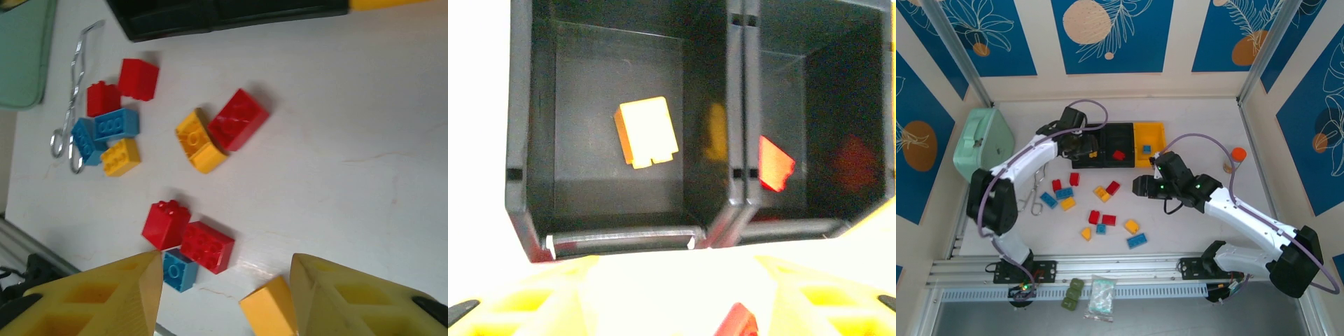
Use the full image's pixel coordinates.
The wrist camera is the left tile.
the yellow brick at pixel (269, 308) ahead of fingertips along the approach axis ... 72 mm
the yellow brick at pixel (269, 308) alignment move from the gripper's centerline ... right: 34 mm / down: 120 mm
